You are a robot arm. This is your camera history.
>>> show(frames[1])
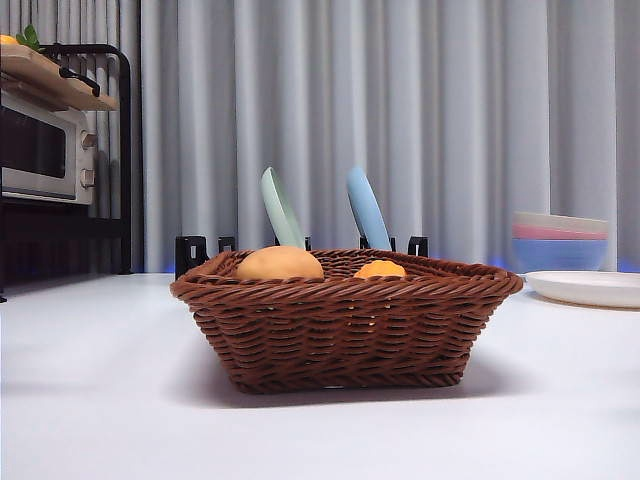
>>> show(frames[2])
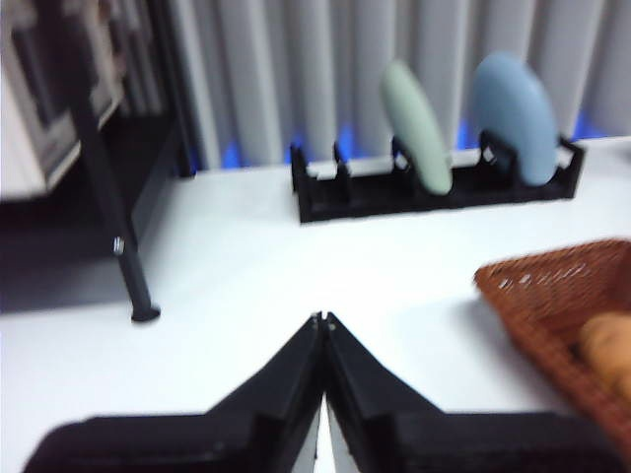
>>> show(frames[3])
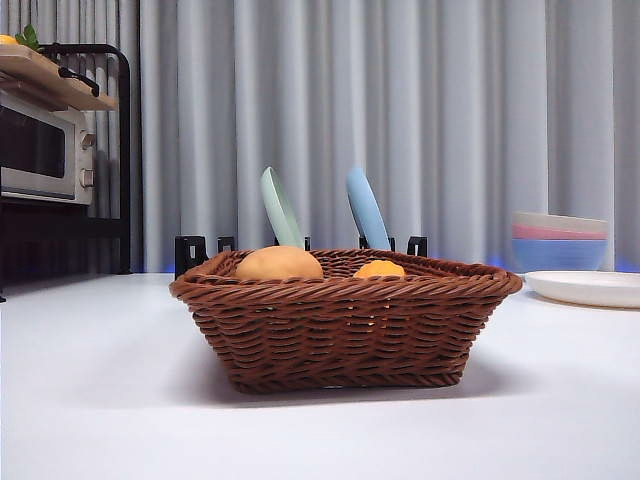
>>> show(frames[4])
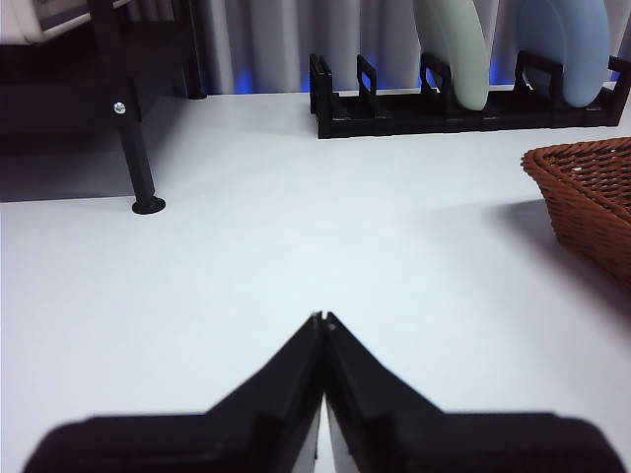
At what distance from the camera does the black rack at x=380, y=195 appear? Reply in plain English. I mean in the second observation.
The black rack at x=380, y=195 is at a depth of 645 millimetres.

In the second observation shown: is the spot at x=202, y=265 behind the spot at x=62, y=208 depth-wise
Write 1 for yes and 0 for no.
1

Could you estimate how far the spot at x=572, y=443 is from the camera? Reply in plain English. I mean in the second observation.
The spot at x=572, y=443 sits 52 millimetres from the camera.

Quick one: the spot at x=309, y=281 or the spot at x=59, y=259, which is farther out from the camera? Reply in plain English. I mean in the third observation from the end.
As for the spot at x=59, y=259 and the spot at x=309, y=281, the farther away is the spot at x=309, y=281.

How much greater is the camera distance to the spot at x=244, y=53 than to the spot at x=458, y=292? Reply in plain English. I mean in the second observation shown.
With the spot at x=458, y=292 set to zero depth, the spot at x=244, y=53 sits at 236 millimetres.

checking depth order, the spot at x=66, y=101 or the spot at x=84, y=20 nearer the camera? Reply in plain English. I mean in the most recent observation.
Out of the spot at x=66, y=101 and the spot at x=84, y=20, closest to the camera is the spot at x=66, y=101.

